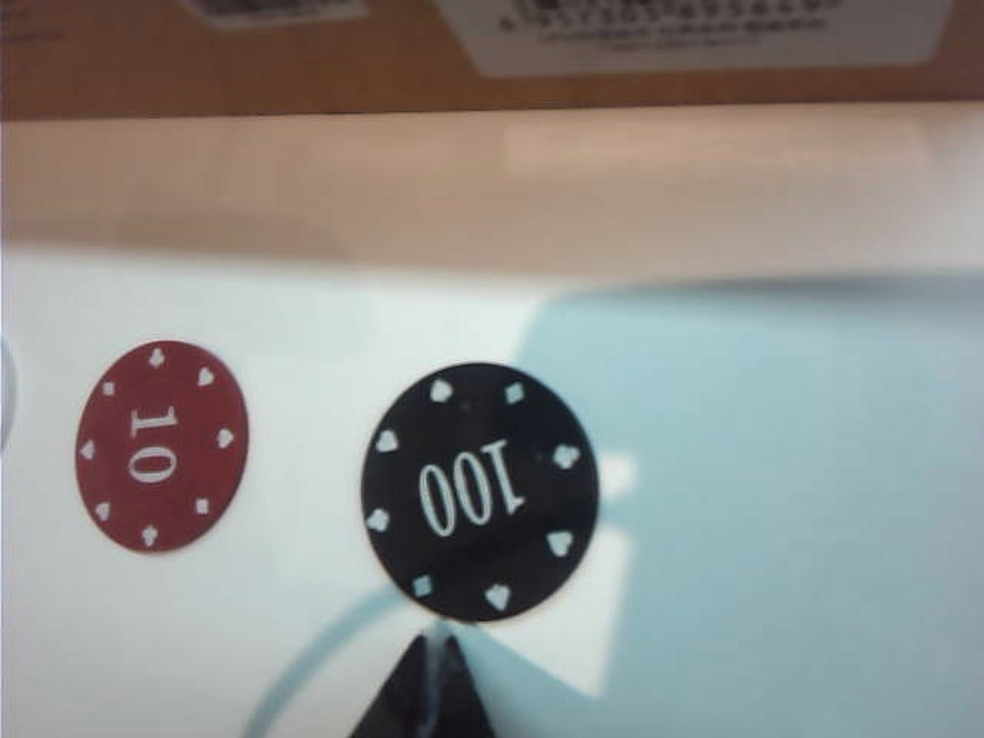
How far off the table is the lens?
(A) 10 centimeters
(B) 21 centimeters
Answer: (A) 10 centimeters
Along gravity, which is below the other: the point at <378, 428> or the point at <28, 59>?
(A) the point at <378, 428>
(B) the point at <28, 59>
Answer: (A) the point at <378, 428>
